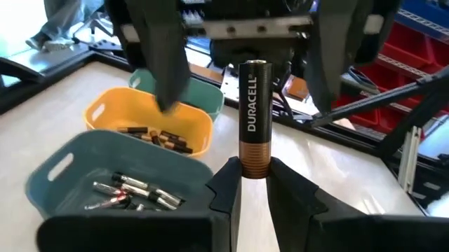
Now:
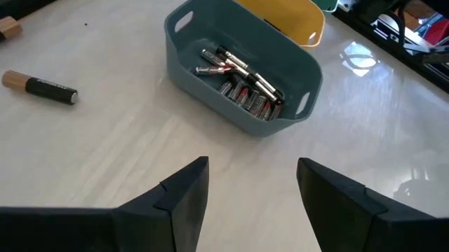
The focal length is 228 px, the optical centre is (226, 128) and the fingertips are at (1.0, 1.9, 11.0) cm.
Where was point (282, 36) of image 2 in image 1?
[170, 152]
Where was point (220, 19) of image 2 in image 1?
[108, 148]
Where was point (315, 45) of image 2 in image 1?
[206, 149]
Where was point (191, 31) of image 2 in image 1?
[77, 169]
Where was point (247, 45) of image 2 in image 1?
[144, 163]
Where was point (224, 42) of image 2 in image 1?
[120, 166]
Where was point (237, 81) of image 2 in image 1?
[136, 205]
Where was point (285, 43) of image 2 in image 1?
[176, 157]
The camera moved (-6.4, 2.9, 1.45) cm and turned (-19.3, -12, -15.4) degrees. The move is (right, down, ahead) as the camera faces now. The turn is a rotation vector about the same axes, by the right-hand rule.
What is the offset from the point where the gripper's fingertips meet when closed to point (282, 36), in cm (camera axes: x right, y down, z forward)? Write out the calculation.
In image 1: (170, 152)
Lens distortion: small
Corrected for the turn = (170, 152) rotated by (19.3, 12, 15.4) degrees = (224, 66)
Disparity in x = 224 - 282 = -58 px
Pixels from centre = 224 - 226 = -2 px
Depth = (focal length * move right - pixels from centre * move ahead) / disparity = (228 * (-6.4) - (-2) * 1.45) / (-58) = (-1459.2 - (-2.9)) / (-58) = -1456.3 / (-58) = 25.1 cm
Right of the camera = (x - centre x) * depth / focal length = (282 - 226) * 25.1 / 228 = 6.2 cm
Down from the camera = (y - centre y) * depth / focal length = (36 - 128) * 25.1 / 228 = -10.1 cm
From the fingertips = (right, down, depth) - fingertips = (6.2, -10.1, 25.1) - (1.0, 1.9, 11.0) = (5.2, -12.0, 14.1) cm
Between the fingers? no
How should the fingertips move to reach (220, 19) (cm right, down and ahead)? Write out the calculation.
In image 1: (108, 148)
Lens distortion: small
Corrected for the turn = (108, 148) rotated by (19.3, 12, 15.4) degrees = (168, 47)
Disparity in x = 168 - 220 = -52 px
Pixels from centre = 168 - 226 = -58 px
Depth = (focal length * move right - pixels from centre * move ahead) / disparity = (228 * (-6.4) - (-58) * 1.45) / (-52) = (-1459.2 - (-84.1)) / (-52) = -1375.1 / (-52) = 26.4 cm
Right of the camera = (x - centre x) * depth / focal length = (220 - 226) * 26.4 / 228 = -0.7 cm
Down from the camera = (y - centre y) * depth / focal length = (19 - 128) * 26.4 / 228 = -12.6 cm
From the fingertips = (right, down, depth) - fingertips = (-0.7, -12.6, 26.4) - (1.0, 1.9, 11.0) = (-1.7, -14.5, 15.4) cm
Between the fingers? no
